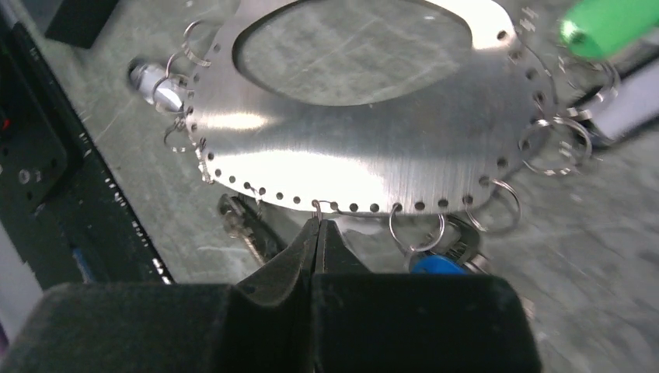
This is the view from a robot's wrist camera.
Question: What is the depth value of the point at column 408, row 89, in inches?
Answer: 5.8 in

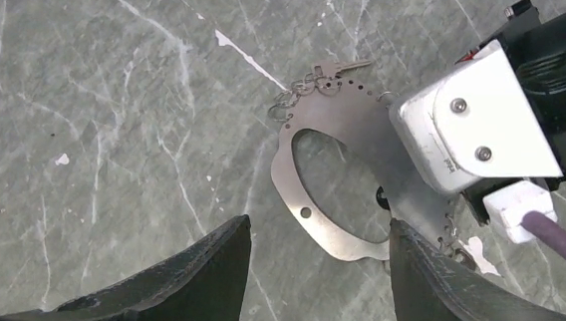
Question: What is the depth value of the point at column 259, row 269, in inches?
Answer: 13.1 in

